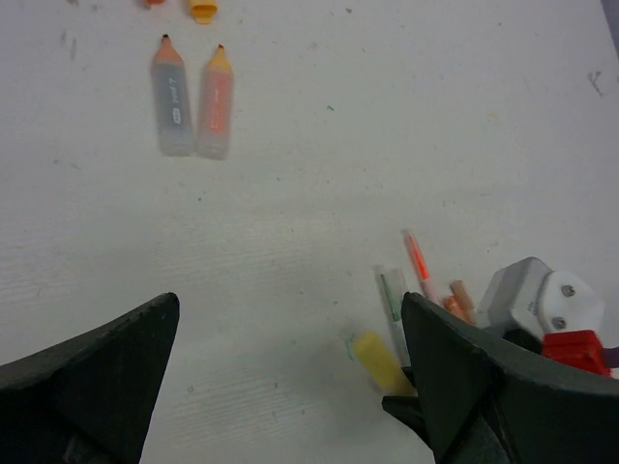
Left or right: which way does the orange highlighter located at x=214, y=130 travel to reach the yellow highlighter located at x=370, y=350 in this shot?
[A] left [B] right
[B] right
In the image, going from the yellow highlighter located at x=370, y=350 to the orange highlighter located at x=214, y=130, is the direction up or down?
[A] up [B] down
[A] up
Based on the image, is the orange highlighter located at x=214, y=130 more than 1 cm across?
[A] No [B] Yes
[B] Yes
